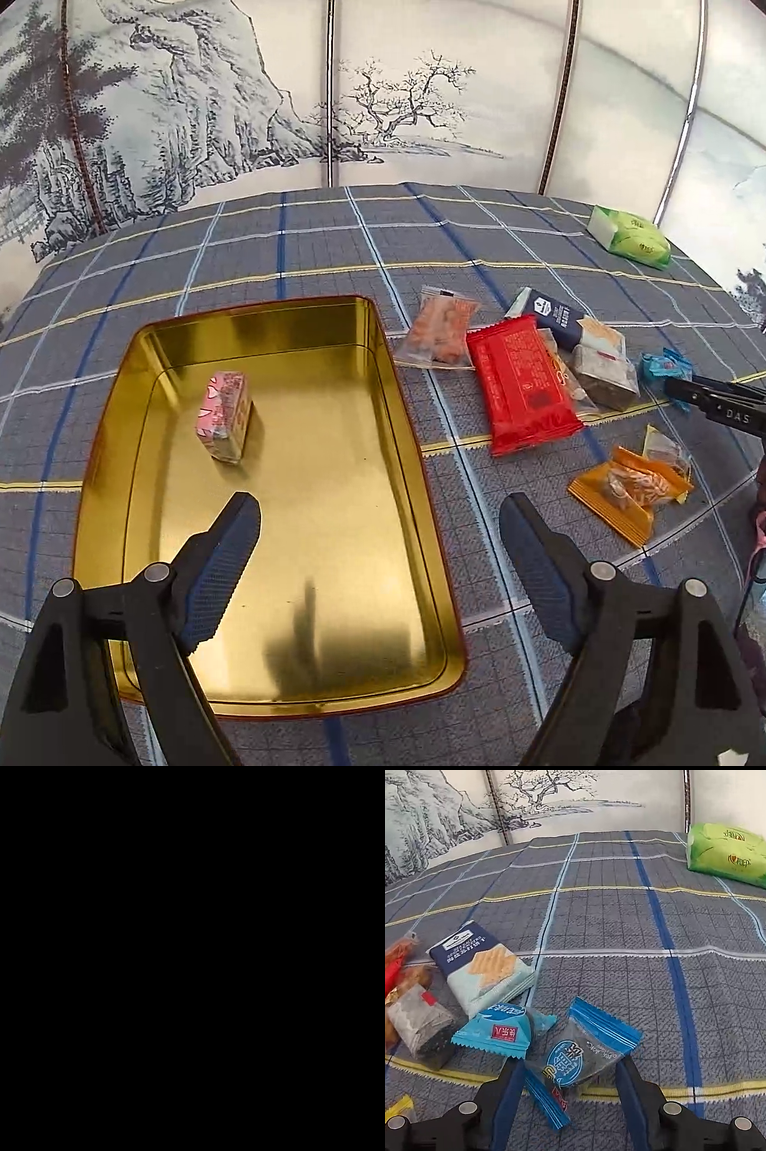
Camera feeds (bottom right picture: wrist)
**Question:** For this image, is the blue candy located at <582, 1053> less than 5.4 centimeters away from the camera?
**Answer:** No

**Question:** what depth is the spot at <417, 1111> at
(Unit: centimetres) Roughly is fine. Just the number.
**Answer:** 11

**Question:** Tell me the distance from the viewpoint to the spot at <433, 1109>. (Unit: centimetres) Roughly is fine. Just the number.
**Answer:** 11

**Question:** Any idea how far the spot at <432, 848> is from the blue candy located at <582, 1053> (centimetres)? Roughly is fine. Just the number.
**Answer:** 80

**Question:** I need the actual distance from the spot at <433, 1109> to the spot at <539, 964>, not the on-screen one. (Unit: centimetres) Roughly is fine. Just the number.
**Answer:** 13

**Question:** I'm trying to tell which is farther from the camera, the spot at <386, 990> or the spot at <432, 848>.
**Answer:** spot at <432, 848>

